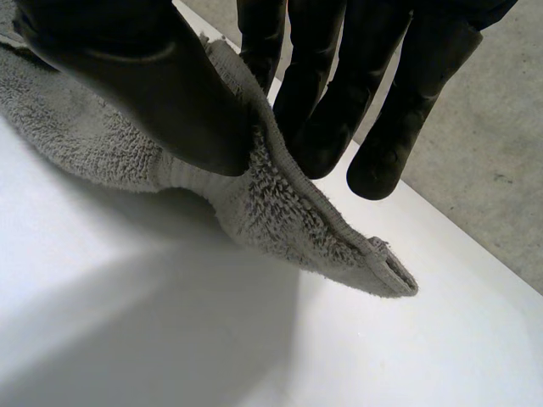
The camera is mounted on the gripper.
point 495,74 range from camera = 52.8 centimetres
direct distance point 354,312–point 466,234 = 46.5 centimetres
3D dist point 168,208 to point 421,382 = 19.6 centimetres
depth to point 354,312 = 22.9 centimetres
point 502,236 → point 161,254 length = 61.2 centimetres
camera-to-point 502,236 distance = 57.4 centimetres
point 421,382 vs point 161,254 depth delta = 4.3 centimetres
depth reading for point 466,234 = 59.0 centimetres
